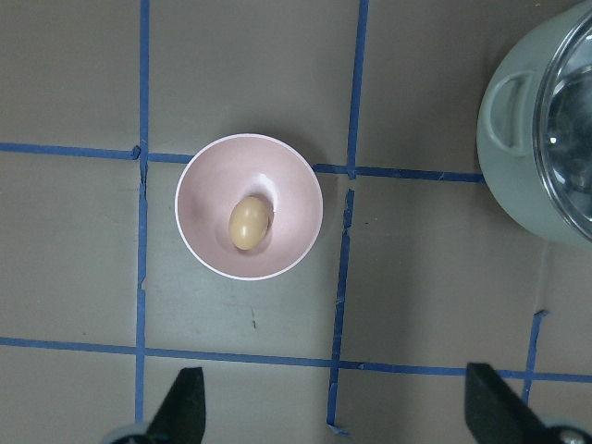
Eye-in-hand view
(1) If a push sent the lid sliding away from the egg at pixel x=250, y=217, which direction would it head from the camera's viewpoint, right or left?
Solution: right
(2) After rotating the image 180 degrees, does the egg at pixel x=250, y=217 appear to the left of the lid?
Solution: no
